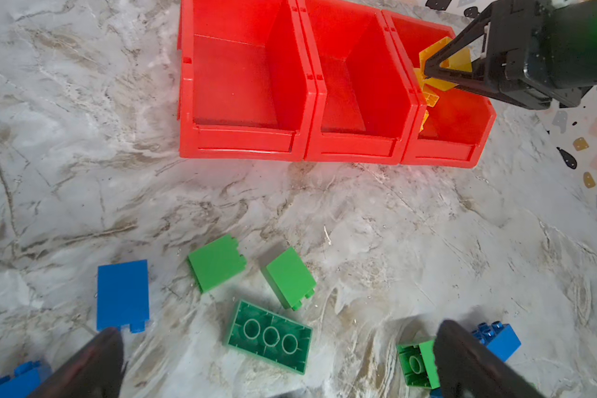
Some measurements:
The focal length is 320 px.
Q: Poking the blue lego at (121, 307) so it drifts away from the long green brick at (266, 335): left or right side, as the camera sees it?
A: Right
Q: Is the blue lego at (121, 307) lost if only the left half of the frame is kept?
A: No
